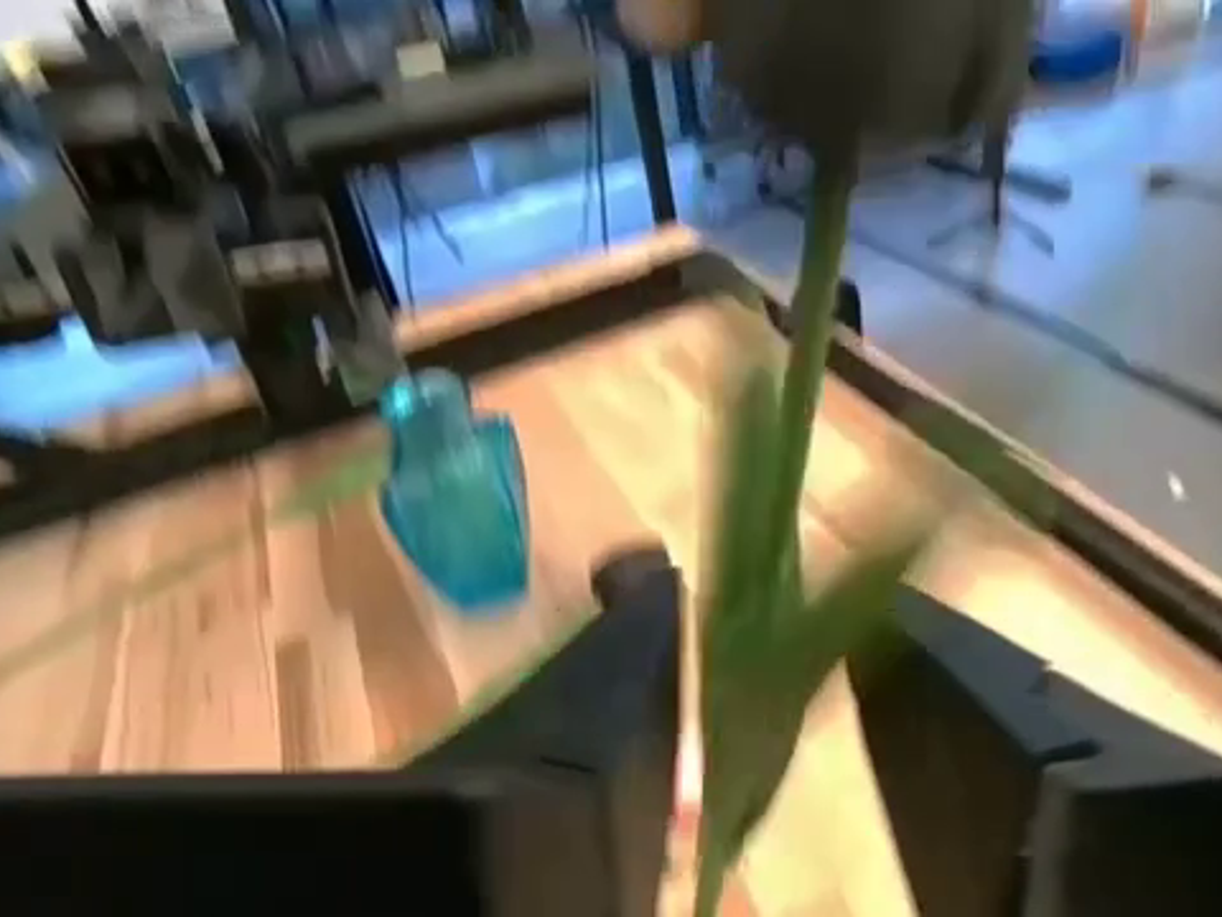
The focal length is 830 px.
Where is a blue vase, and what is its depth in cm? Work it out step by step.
Position in the image: (454, 487)
Edges: (382, 493), (522, 490)
Size in pixels = sqrt((522 - 382)^2 + (493 - 490)^2) = 140 px
Actual size: about 7.1 cm
Depth = focal length * actual size / size in pixels = 830 * 7.1 / 140 = 42.1 cm
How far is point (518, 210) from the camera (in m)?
3.320
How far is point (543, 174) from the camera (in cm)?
339.8
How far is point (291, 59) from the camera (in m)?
1.057
